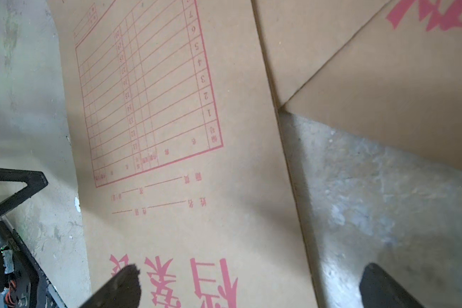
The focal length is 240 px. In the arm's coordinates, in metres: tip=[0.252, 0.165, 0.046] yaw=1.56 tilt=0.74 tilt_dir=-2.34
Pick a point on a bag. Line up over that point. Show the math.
Bag: at (204, 158)
Where the gripper would land: (287, 248)
Gap right in the image ≈ -0.055 m
Gap up in the image ≈ 0.041 m
Image right, in the arm's axes = (cos(yaw), sin(yaw)) = (cos(1.56), sin(1.56)) = (0.011, 1.000)
Image up, in the arm's axes = (-sin(yaw), cos(yaw)) = (-1.000, 0.011)
Move = gap right × image right + gap up × image up = -0.055 × (0.011, 1.000) + 0.041 × (-1.000, 0.011) = (-0.042, -0.055) m
Goal = tip + move = (0.252, 0.165) + (-0.042, -0.055) = (0.210, 0.110) m
Distance to move = √((-0.042)² + (-0.055)²) = 0.069 m
Lined up before the move (within 0.02 m)? 0.069 ≥ 0.02, so no
